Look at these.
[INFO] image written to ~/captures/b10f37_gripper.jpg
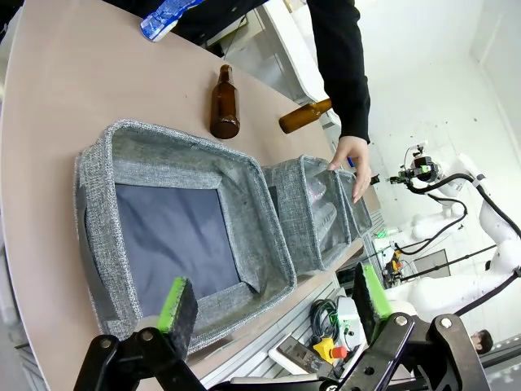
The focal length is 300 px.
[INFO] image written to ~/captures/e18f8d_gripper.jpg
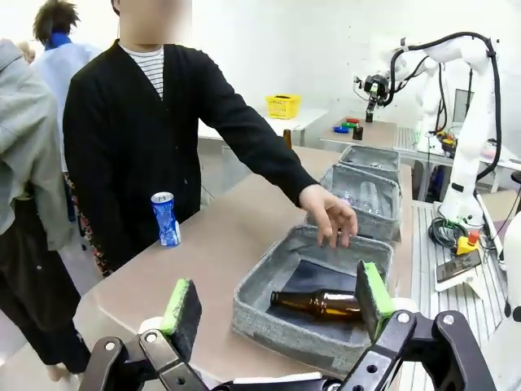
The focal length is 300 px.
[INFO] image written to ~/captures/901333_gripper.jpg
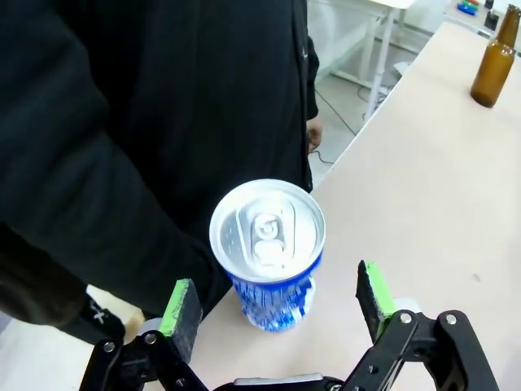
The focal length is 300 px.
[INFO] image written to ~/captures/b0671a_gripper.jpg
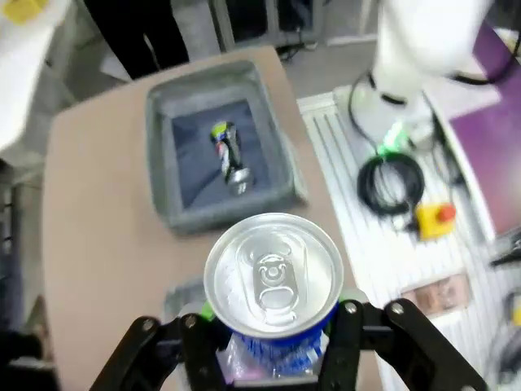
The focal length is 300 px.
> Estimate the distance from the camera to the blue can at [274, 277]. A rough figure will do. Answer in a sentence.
The blue can at [274, 277] is at a depth of 0.1 metres.
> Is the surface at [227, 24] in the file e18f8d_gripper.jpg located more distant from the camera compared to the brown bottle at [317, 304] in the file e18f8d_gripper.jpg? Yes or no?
Yes.
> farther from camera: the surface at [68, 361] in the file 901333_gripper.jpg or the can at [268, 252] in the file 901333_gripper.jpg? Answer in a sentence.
Between the surface at [68, 361] in the file 901333_gripper.jpg and the can at [268, 252] in the file 901333_gripper.jpg, the greater distance from the camera belongs to the surface at [68, 361] in the file 901333_gripper.jpg.
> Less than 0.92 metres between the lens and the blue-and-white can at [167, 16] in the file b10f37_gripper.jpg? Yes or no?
Yes.
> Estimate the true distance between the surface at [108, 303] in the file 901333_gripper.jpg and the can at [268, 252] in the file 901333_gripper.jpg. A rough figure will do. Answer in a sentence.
A straight line from the surface at [108, 303] in the file 901333_gripper.jpg to the can at [268, 252] in the file 901333_gripper.jpg would be 1.2 metres long.
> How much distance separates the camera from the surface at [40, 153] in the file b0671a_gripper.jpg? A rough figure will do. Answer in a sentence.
Along the camera's viewing axis, the surface at [40, 153] in the file b0671a_gripper.jpg is 1.5 metres out.
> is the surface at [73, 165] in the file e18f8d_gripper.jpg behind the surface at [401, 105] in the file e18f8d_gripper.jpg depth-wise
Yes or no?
No.
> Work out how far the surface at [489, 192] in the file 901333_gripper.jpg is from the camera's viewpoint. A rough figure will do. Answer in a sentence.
The camera is separated from the surface at [489, 192] in the file 901333_gripper.jpg by 0.3 metres.
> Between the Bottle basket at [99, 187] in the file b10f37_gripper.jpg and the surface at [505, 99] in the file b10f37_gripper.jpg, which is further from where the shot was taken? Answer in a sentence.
Depth comparison of the surface at [505, 99] in the file b10f37_gripper.jpg and the Bottle basket at [99, 187] in the file b10f37_gripper.jpg: the farther is the surface at [505, 99] in the file b10f37_gripper.jpg.
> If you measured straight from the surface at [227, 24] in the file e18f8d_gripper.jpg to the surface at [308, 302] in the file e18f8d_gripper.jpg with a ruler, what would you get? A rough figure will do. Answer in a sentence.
Between the surface at [227, 24] in the file e18f8d_gripper.jpg and the surface at [308, 302] in the file e18f8d_gripper.jpg, the distance is 2.5 metres.
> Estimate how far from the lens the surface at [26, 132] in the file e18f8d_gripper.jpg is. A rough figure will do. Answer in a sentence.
From the look of it, the surface at [26, 132] in the file e18f8d_gripper.jpg is 0.5 metres from the camera.
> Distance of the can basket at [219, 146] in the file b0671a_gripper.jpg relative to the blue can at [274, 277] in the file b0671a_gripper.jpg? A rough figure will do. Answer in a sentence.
Between the blue can at [274, 277] in the file b0671a_gripper.jpg and the can basket at [219, 146] in the file b0671a_gripper.jpg, the distance is 0.4 metres.
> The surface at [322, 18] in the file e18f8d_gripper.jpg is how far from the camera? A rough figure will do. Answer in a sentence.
From the look of it, the surface at [322, 18] in the file e18f8d_gripper.jpg is 3.1 metres from the camera.
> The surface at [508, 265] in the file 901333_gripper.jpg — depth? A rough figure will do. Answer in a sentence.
The surface at [508, 265] in the file 901333_gripper.jpg has a depth from the camera of 0.2 metres.
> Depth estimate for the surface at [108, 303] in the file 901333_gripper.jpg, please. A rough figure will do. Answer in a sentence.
The range from the camera to the surface at [108, 303] in the file 901333_gripper.jpg is 1.1 metres.
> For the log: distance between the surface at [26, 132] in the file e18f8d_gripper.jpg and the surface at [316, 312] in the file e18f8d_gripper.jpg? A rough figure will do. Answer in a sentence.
The direct distance between the surface at [26, 132] in the file e18f8d_gripper.jpg and the surface at [316, 312] in the file e18f8d_gripper.jpg works out to 0.7 metres.
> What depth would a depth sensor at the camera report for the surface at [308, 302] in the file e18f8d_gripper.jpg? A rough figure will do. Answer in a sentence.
Relative to the camera, the surface at [308, 302] in the file e18f8d_gripper.jpg sits at a depth of 0.5 metres.
